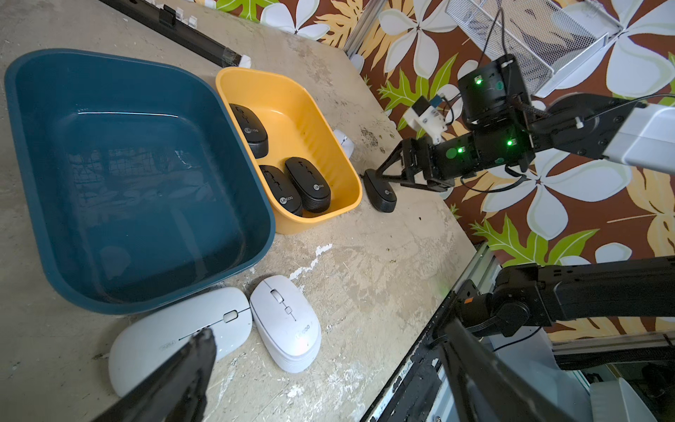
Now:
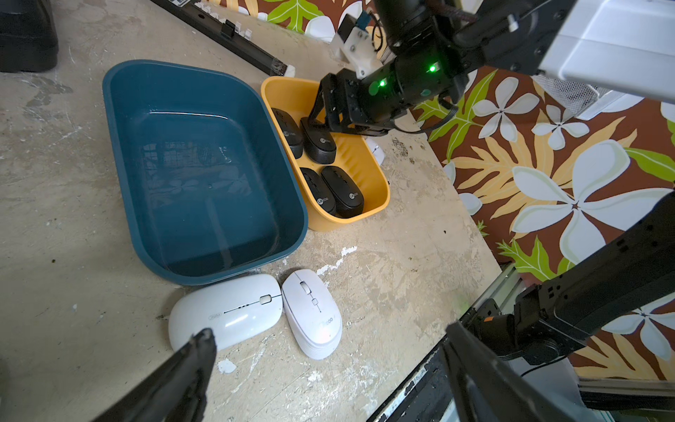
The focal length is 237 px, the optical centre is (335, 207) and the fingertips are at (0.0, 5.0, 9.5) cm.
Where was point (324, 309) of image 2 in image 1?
[300, 317]
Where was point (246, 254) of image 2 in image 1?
[208, 267]
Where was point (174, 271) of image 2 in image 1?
[115, 298]
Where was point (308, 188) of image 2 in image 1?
[269, 189]
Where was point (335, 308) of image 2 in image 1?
[312, 313]
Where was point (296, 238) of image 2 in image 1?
[263, 244]
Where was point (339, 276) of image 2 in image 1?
[315, 277]
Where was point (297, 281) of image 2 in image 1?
[267, 290]
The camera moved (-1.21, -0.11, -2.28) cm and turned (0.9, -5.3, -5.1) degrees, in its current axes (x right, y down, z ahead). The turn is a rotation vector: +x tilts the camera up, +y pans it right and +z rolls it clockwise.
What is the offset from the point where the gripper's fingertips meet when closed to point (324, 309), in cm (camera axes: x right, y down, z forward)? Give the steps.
Same point in image 1: (300, 317)
Lens distortion: small
Without the rotation = (300, 317) rotated by (-0.9, 5.3, 5.1) degrees = (312, 318)
Parallax in x = 312 - 324 = -12 px
Pixels from centre = 312 - 335 = -23 px
Depth = (focal length * move right - pixels from centre * move ahead) / parallax = (237 * (-1.21) - (-23) * (-2.28)) / (-12) = (-286.77 - 52.44) / (-12) = -339.21 / (-12) = 28.3 cm
Right of the camera ≈ -1.2 cm
Down from the camera ≈ 11.5 cm
From the fingertips = (right, down, depth) - fingertips = (-1.2, 11.5, 28.3) - (0.0, 5.0, 9.5) = (-1.2, 6.5, 18.8) cm
Between the fingers? no
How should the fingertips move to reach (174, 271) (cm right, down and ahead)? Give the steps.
Same point in image 1: (115, 298)
Lens distortion: small
Without the rotation = (115, 298) rotated by (-0.9, 5.3, 5.1) degrees = (145, 277)
Parallax in x = 145 - 174 = -29 px
Pixels from centre = 145 - 335 = -190 px
Depth = (focal length * move right - pixels from centre * move ahead) / parallax = (237 * (-1.21) - (-190) * (-2.28)) / (-29) = (-286.77 - 433.2) / (-29) = -719.97 / (-29) = 24.8 cm
Right of the camera ≈ -16.9 cm
Down from the camera ≈ 6.3 cm
From the fingertips = (right, down, depth) - fingertips = (-16.9, 6.3, 24.8) - (0.0, 5.0, 9.5) = (-16.9, 1.3, 15.3) cm
Between the fingers? no
